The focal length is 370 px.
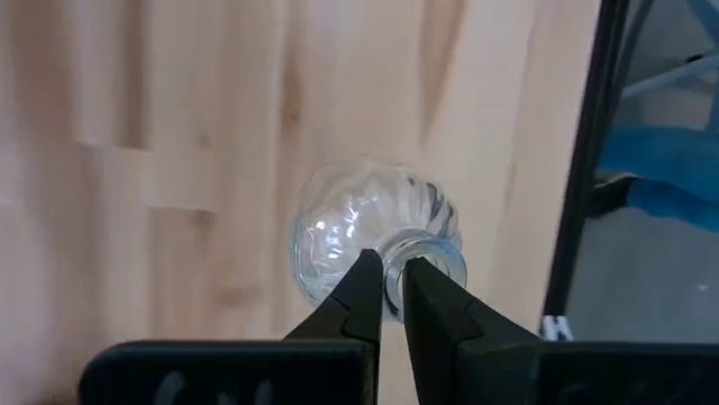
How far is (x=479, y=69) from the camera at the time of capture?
0.873ft

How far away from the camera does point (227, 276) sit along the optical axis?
10.74 inches

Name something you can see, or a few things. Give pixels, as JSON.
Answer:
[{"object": "ribbed clear vase", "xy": [365, 237]}]

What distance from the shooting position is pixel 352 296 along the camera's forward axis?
0.076 m

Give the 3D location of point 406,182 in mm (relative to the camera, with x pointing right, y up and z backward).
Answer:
(18, 9, -148)

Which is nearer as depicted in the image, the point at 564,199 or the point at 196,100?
the point at 196,100

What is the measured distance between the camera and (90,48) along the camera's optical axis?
0.234 m

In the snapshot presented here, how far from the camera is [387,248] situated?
0.392 feet

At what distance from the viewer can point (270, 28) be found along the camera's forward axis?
245 millimetres

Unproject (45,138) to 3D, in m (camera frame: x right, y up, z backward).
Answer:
(-0.212, 0.045, -0.241)

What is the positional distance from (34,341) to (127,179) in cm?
14.1

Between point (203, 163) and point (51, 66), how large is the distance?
11.1 centimetres

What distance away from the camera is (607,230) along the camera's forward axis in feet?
1.056

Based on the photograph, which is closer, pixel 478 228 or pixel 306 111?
pixel 306 111

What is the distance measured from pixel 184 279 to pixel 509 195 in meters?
0.257

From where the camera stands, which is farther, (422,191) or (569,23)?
(569,23)

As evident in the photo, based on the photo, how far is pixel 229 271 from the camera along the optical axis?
0.272 m

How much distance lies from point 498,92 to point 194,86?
8.53 inches
